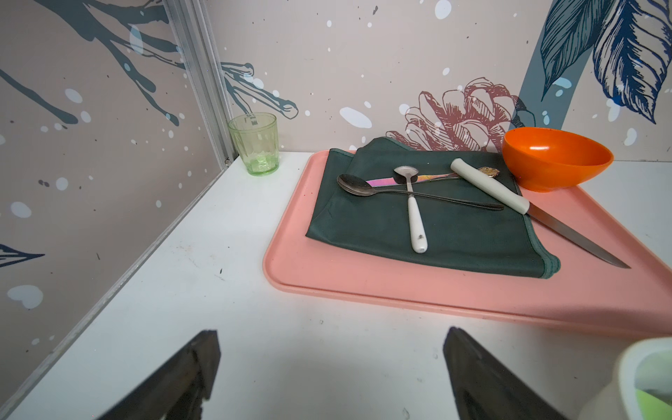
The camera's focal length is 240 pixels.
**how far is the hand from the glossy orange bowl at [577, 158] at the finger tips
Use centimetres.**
Estimated at 41.4 cm.

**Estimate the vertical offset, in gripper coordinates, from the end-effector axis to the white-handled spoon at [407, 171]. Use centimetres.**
You'd move 3.1 cm down.

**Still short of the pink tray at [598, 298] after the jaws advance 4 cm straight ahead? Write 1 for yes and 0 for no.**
1

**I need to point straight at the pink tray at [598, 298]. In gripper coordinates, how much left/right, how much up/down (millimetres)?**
Shift 236 mm right and 75 mm down.

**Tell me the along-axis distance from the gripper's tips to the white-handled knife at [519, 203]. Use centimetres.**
About 19.6 cm.

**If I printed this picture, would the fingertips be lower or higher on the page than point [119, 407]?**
The fingertips are higher in the picture.

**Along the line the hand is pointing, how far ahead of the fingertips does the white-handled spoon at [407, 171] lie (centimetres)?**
Roughly 28.0 cm ahead of the tips.

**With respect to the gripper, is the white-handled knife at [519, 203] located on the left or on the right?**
The answer is right.

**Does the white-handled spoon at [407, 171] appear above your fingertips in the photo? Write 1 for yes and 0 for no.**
1.

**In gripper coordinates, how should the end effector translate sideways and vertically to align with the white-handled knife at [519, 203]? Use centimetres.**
Move 23.0 cm right and 4.1 cm down.

